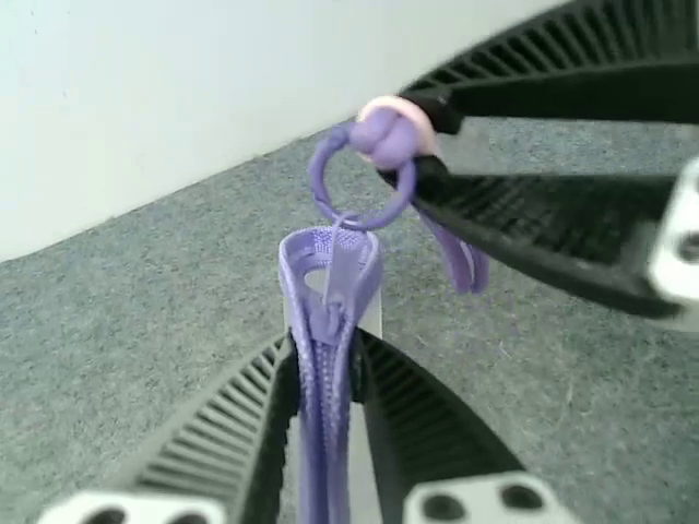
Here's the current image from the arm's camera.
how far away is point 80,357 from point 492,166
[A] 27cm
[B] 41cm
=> B
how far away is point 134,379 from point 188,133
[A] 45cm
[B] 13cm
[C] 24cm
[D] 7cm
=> C
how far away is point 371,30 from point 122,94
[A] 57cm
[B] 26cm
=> B
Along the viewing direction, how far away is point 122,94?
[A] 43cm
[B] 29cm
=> A
